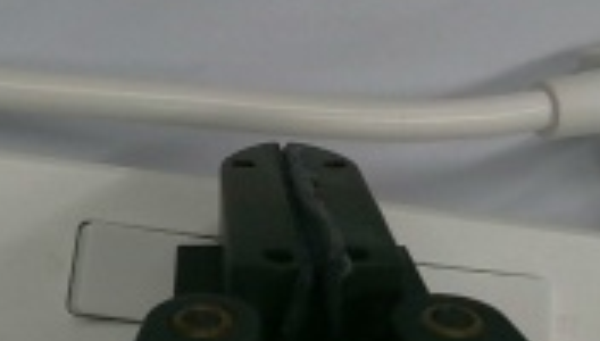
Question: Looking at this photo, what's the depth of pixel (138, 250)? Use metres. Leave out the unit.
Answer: 0.108

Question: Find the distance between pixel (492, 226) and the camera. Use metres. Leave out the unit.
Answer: 0.121

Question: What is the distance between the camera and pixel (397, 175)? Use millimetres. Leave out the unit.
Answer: 146

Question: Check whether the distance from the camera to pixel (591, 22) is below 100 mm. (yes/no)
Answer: No.

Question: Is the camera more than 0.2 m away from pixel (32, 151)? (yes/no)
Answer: No.

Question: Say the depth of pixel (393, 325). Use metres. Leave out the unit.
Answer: 0.075

